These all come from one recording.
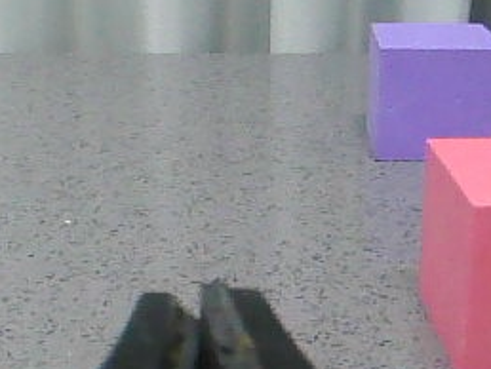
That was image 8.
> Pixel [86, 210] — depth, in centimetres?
42.3 cm.
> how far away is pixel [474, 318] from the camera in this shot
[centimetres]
29.2 cm.
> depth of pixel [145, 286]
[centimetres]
35.7 cm.
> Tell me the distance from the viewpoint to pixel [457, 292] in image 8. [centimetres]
30.1 cm.
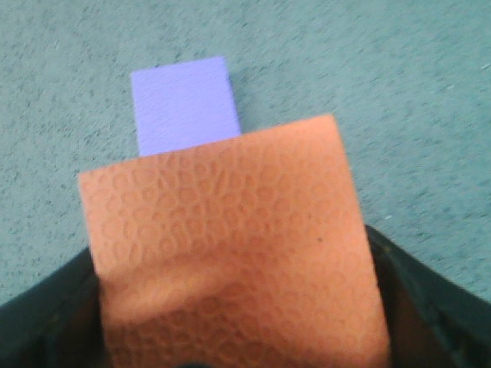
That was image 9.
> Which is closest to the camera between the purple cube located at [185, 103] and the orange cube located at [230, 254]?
The orange cube.
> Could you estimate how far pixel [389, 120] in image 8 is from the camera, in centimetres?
47.7 cm.
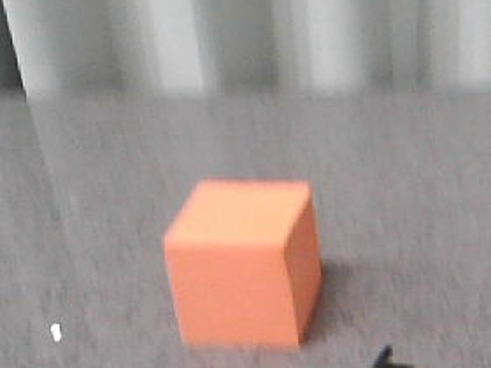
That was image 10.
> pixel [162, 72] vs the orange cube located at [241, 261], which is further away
Pixel [162, 72].
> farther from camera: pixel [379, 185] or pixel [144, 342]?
Pixel [379, 185].
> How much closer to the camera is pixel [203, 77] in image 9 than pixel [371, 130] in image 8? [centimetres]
24.2 cm.
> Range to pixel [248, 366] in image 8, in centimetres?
9.7 cm.
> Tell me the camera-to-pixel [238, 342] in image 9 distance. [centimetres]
8.8 cm.
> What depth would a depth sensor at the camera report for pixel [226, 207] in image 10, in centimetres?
44.0 cm.
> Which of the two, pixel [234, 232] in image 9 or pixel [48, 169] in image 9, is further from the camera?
Pixel [48, 169] in image 9.
